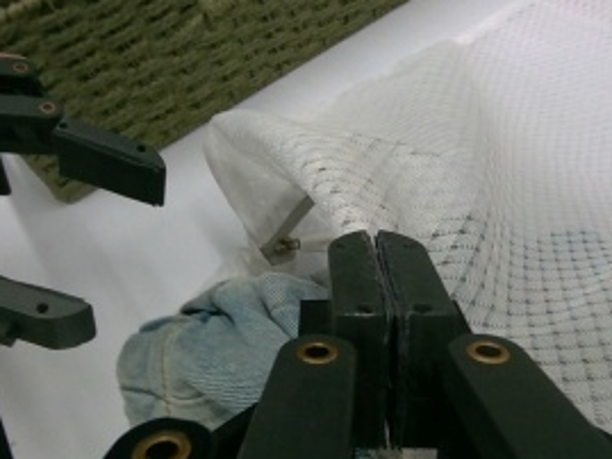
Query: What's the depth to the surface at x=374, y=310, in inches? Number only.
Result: 3.2
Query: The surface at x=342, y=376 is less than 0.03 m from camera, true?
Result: No
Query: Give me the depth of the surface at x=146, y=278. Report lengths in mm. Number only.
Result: 294
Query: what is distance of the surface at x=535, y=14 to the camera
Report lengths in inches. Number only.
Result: 14.5
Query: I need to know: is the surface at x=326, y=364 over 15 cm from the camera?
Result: No
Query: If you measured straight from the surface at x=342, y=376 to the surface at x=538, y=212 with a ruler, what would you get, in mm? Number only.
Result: 228
